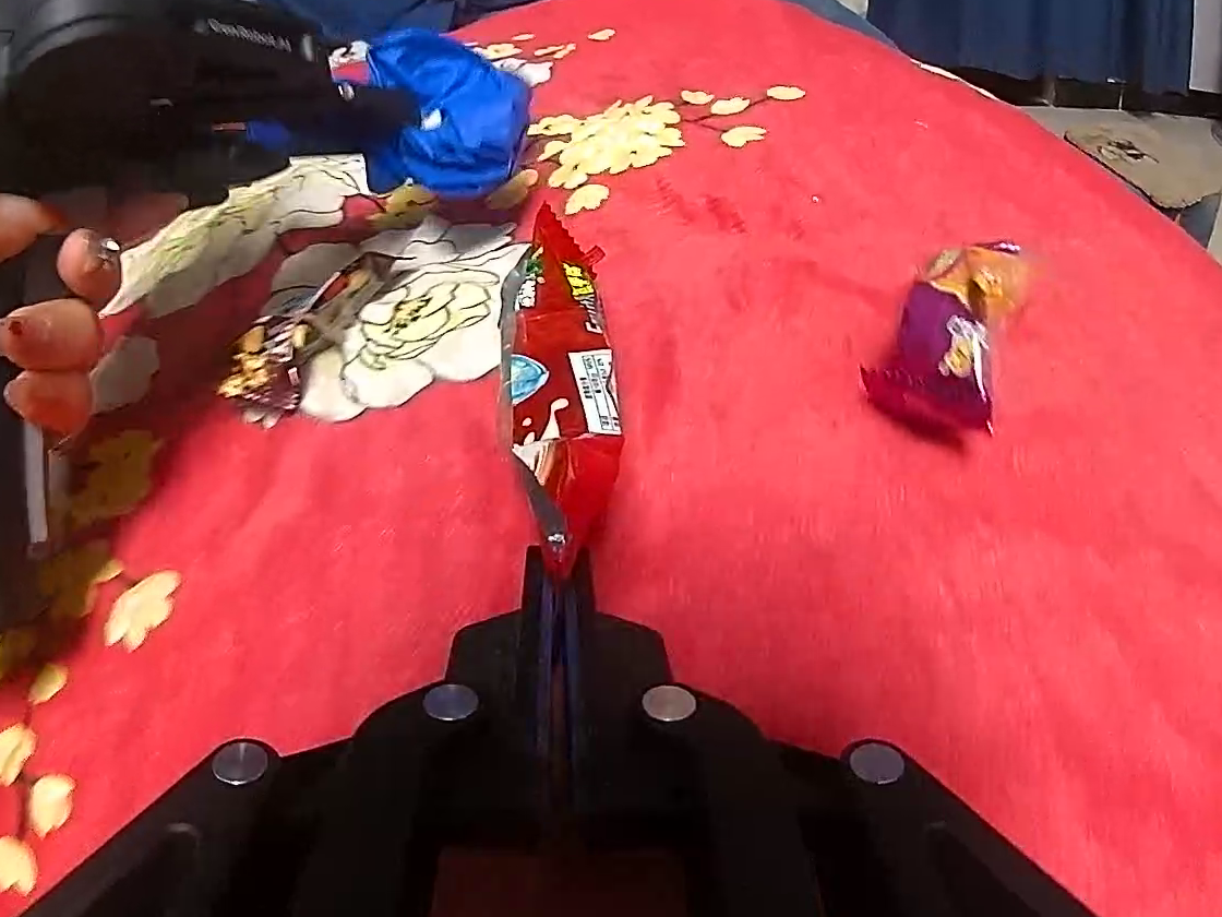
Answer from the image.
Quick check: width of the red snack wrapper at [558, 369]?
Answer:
My estimate is 2.3 centimeters.
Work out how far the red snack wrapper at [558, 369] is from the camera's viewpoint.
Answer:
Around 13.6 centimeters.
